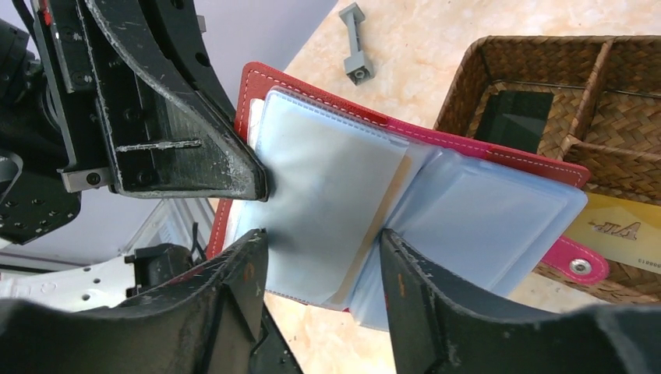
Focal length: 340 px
Measured at the fingertips, my distance to the wicker basket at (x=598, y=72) is 27 cm.
Moving straight along its axis, the tool tip reaches the level of the gold card after 8 cm.
The left-right offset of the gold card with respect to the end effector is 25 cm right.
